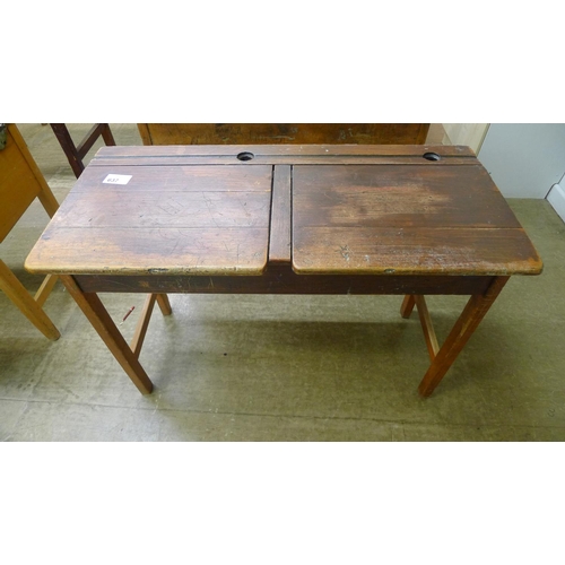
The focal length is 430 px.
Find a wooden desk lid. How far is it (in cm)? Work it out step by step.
Position in the image: (406, 220)
Edges: (293, 211), (526, 234)
Apparent size = sqrt((526 - 293)^2 + (234 - 211)^2) = 234 px
Real size: about 49.0 cm
Depth = focal length * real size / apparent size = 430 * 49.0 / 234 = 90.0 cm
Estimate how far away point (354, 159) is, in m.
1.066
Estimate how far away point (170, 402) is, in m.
1.241
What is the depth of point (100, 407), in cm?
123.2
